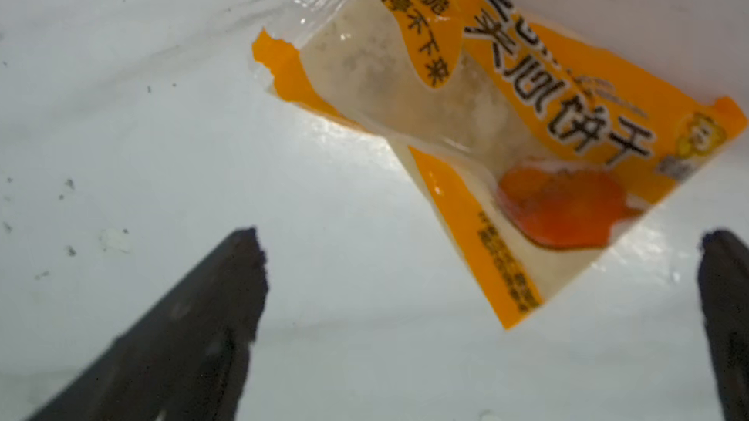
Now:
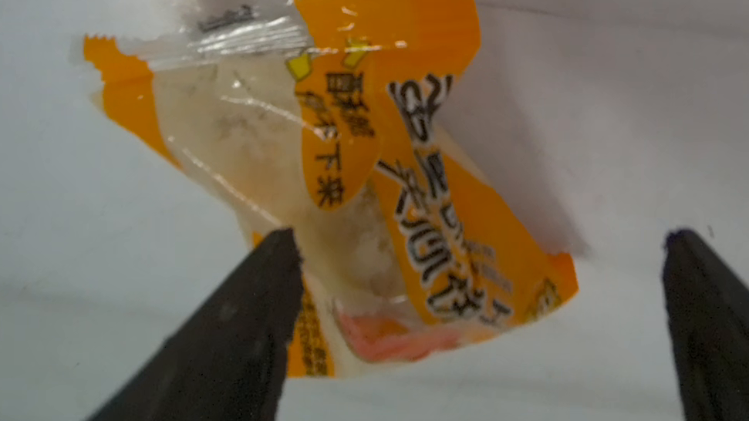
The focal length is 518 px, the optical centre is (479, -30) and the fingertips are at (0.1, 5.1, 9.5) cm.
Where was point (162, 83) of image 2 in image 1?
[304, 52]
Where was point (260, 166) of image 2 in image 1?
[382, 77]
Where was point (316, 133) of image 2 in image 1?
[413, 31]
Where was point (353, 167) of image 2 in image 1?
[447, 43]
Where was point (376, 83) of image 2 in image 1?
out of view
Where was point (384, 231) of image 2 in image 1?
[491, 85]
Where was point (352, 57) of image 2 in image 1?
out of view
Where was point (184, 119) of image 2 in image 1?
[324, 69]
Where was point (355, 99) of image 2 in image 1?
out of view
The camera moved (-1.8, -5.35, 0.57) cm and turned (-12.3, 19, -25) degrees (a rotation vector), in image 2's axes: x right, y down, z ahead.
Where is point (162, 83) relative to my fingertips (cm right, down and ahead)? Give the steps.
Same point in image 1: (304, 52)
Lens distortion: small
Without the rotation = (304, 52) rotated by (12.3, -19, 25) degrees = (85, -193)
Shift in y = -193 - 83 = -276 px
Pixels from centre = -193 - (-30) = -163 px
Depth = (focal length * move down - pixels from centre * move ahead) / shift = (518 * (-5.35) - (-163) * 0.57) / (-276) = (-2771.3 - (-92.91)) / (-276) = -2678.39 / (-276) = 9.7 cm
Right of the camera = (x - centre x) * depth / focal length = (162 - 479) * 9.7 / 518 = -5.9 cm
Down from the camera = (y - centre y) * depth / focal length = (83 - (-30)) * 9.7 / 518 = 2.1 cm
From the fingertips = (right, down, depth) - fingertips = (-5.9, 2.1, 9.7) - (0.1, 5.1, 9.5) = (-6.0, -3.0, 0.2) cm
Between the fingers? no
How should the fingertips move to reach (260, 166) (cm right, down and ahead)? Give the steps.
Same point in image 1: (382, 77)
Lens distortion: small
Without the rotation = (382, 77) rotated by (12.3, -19, 25) degrees = (175, -124)
Shift in y = -124 - 166 = -290 px
Pixels from centre = -124 - (-30) = -94 px
Depth = (focal length * move down - pixels from centre * move ahead) / shift = (518 * (-5.35) - (-94) * 0.57) / (-290) = (-2771.3 - (-53.58)) / (-290) = -2717.72 / (-290) = 9.4 cm
Right of the camera ≈ -4.0 cm
Down from the camera ≈ 3.3 cm
From the fingertips = (right, down, depth) - fingertips = (-4.0, 3.3, 9.4) - (0.1, 5.1, 9.5) = (-4.1, -1.8, -0.1) cm
Between the fingers? maybe
